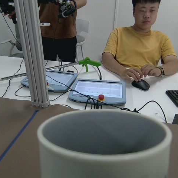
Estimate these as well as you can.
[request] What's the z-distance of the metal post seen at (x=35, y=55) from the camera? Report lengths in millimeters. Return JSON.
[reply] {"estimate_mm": 569}
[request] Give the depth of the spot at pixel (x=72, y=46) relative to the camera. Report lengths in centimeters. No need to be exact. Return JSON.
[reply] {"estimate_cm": 169}
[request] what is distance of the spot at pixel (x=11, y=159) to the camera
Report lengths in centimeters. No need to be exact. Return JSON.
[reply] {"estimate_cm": 48}
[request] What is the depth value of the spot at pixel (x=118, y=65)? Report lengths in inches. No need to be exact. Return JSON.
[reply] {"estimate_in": 46}
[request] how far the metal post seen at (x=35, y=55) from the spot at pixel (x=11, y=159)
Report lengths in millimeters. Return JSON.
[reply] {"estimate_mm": 325}
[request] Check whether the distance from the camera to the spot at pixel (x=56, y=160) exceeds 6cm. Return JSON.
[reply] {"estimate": true}
